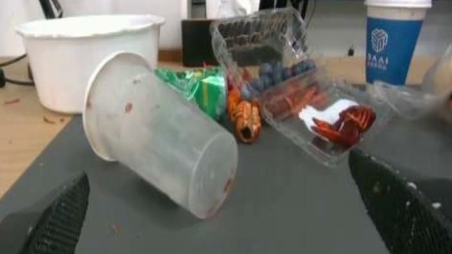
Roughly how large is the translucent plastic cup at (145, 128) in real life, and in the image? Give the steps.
Real span: about 15.2 cm
Edge pixels: (90, 80), (225, 197)
Span in pixels = sqrt((225 - 90)^2 + (197 - 80)^2) = 179 px
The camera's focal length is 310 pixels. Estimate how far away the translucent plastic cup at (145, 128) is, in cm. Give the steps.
Depth = focal length * real span / span in pixels = 310 * 15.2 / 179 = 26.3 cm
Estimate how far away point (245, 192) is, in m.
0.291
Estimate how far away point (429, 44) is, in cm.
268.4
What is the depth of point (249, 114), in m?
0.369
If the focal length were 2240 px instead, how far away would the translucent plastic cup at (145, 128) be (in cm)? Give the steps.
Depth = focal length * real span / span in pixels = 2240 * 15.2 / 179 = 190.2 cm
